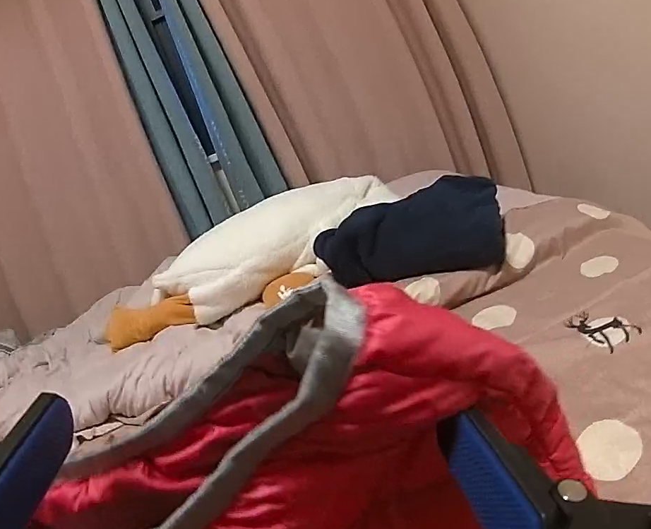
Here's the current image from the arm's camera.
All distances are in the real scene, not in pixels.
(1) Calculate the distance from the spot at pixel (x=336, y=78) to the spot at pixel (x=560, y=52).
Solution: 71.7 cm
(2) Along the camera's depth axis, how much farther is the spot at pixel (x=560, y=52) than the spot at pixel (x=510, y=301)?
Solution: 40.1 cm
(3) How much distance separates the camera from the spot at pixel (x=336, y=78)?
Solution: 131.5 cm
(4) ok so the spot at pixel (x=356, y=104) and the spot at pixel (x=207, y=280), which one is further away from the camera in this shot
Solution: The spot at pixel (x=356, y=104)
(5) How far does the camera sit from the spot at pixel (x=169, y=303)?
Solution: 81.2 cm
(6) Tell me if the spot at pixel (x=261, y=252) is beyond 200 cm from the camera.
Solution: No
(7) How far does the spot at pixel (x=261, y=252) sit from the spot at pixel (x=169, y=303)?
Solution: 21.0 cm
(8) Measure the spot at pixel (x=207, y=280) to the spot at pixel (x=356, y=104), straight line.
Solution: 83.5 cm
